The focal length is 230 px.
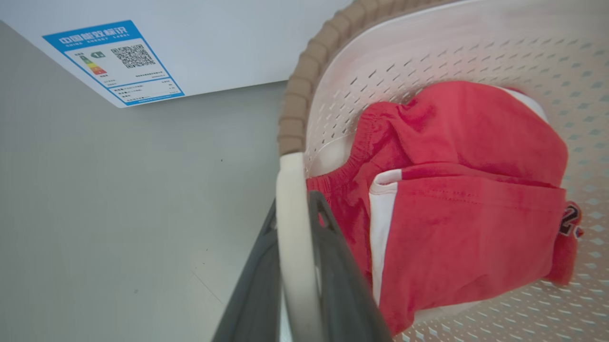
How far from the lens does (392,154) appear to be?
0.180 meters

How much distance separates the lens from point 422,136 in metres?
0.170

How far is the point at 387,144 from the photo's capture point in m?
0.182
